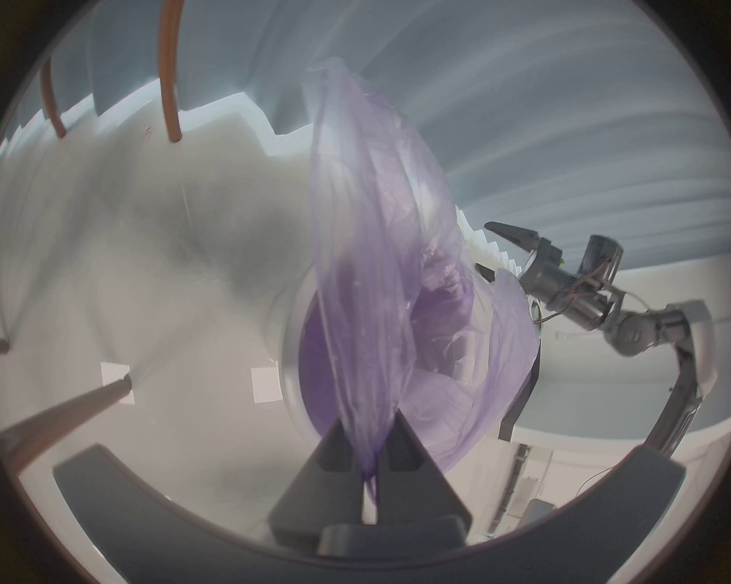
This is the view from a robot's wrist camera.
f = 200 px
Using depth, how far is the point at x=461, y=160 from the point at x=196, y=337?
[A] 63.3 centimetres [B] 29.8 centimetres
A
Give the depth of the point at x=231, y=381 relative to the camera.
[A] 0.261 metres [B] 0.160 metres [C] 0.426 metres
A
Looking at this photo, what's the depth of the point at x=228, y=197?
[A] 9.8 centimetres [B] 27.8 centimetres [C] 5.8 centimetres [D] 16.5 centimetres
B
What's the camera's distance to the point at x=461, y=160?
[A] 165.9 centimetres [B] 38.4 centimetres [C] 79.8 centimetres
B
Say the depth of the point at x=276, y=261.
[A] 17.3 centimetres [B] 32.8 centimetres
B
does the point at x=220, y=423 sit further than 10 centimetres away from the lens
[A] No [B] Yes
B
